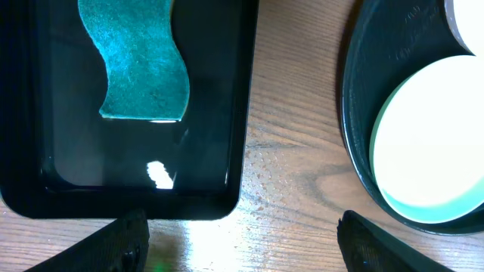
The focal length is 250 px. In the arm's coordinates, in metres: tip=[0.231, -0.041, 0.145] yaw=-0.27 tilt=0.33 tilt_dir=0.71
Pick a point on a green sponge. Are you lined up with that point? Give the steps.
Green sponge: pixel (126, 23)
Where the gripper would land: (214, 142)
Error right in the image ≈ -0.067 m
Error up in the image ≈ 0.101 m
Image right, in the arm's axes = (cos(yaw), sin(yaw)) = (cos(-0.27), sin(-0.27)) = (0.964, -0.267)
Image up, in the arm's axes = (-sin(yaw), cos(yaw)) = (0.267, 0.964)
Move = error right × image right + error up × image up = -0.067 × (0.964, -0.267) + 0.101 × (0.267, 0.964) = (-0.038, 0.115) m
Goal = tip + move = (0.231, -0.041) + (-0.038, 0.115) = (0.193, 0.074) m
Distance to move = √((-0.038)² + 0.115²) = 0.121 m
Lined up (within 0.02 m)? 0.121 ≥ 0.02, so no
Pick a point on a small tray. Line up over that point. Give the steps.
Small tray: pixel (402, 38)
Where the gripper would land: (214, 142)
Error right in the image ≈ 0.195 m
Error up in the image ≈ 0.105 m
Image right, in the arm's axes = (cos(yaw), sin(yaw)) = (cos(-0.27), sin(-0.27)) = (0.964, -0.267)
Image up, in the arm's axes = (-sin(yaw), cos(yaw)) = (0.267, 0.964)
Move = error right × image right + error up × image up = 0.195 × (0.964, -0.267) + 0.105 × (0.267, 0.964) = (0.216, 0.049) m
Goal = tip + move = (0.231, -0.041) + (0.216, 0.049) = (0.447, 0.008) m
Distance to move = √(0.216² + 0.049²) = 0.221 m
Lined up before moving (within 0.02 m)? 0.221 ≥ 0.02, so no
